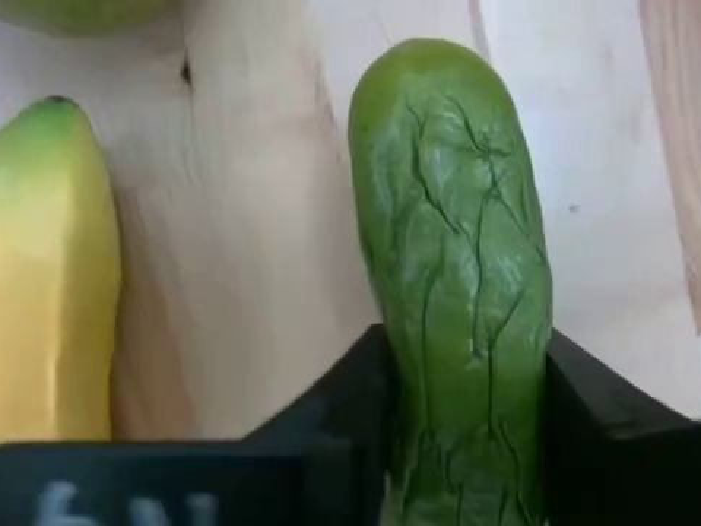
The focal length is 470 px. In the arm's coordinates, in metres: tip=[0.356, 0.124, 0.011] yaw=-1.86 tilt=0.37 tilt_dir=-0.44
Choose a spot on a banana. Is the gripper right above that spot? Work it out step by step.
Banana: at (15, 278)
Spot straight below the gripper: (442, 345)
Offset right in the image ≈ -0.088 m
Offset up in the image ≈ 0.016 m
Image right, in the arm's axes = (cos(yaw), sin(yaw)) = (cos(-1.86), sin(-1.86)) = (-0.285, -0.958)
Image up, in the arm's axes = (-sin(yaw), cos(yaw)) = (0.958, -0.285)
Move = offset right × image right + offset up × image up = -0.088 × (-0.285, -0.958) + 0.016 × (0.958, -0.285) = (0.040, 0.080) m
Goal = tip + move = (0.356, 0.124) + (0.040, 0.080) = (0.396, 0.204) m
Distance to move = √(0.040² + 0.080²) = 0.089 m
Lined up (within 0.02 m)? 0.089 ≥ 0.02, so no
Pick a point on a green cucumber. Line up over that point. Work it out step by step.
Green cucumber: at (454, 219)
Spot straight below the gripper: (442, 345)
Offset right in the image ≈ -0.002 m
Offset up in the image ≈ 0.025 m
Image right, in the arm's axes = (cos(yaw), sin(yaw)) = (cos(-1.86), sin(-1.86)) = (-0.285, -0.958)
Image up, in the arm's axes = (-sin(yaw), cos(yaw)) = (0.958, -0.285)
Move = offset right × image right + offset up × image up = -0.002 × (-0.285, -0.958) + 0.025 × (0.958, -0.285) = (0.025, -0.005) m
Goal = tip + move = (0.356, 0.124) + (0.025, -0.005) = (0.381, 0.119) m
Distance to move = √(0.025² + (-0.005)²) = 0.025 m
Already lined up (within 0.02 m)? 0.025 ≥ 0.02, so no
